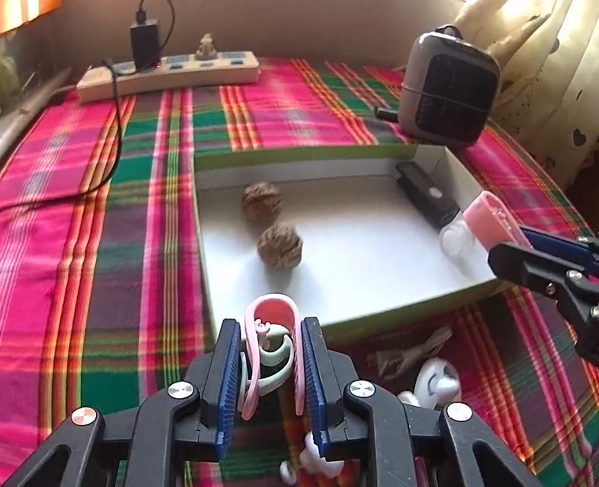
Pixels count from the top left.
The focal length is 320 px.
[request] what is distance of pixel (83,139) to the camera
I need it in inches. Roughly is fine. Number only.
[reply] 11
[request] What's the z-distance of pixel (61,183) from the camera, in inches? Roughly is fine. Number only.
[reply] 9
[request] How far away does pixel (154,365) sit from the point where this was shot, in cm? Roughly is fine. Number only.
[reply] 16
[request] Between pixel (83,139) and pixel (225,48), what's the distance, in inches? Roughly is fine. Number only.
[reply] 14
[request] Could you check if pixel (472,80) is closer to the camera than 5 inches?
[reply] No.
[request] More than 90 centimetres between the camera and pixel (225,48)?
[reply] No.
